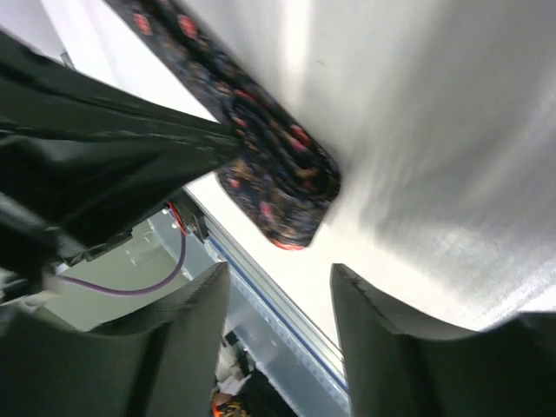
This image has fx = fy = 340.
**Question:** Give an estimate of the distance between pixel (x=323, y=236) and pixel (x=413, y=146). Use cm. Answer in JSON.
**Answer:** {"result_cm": 10.1}

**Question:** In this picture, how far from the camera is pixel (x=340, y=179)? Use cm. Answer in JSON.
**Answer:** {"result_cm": 15.3}

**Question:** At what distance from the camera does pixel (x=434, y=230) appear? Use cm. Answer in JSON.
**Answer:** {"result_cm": 12.6}

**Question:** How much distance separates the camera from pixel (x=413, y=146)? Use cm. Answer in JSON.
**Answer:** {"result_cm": 11.1}

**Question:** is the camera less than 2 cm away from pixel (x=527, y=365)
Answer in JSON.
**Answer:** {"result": false}

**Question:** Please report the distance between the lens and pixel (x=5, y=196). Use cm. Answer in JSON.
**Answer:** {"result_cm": 11.2}

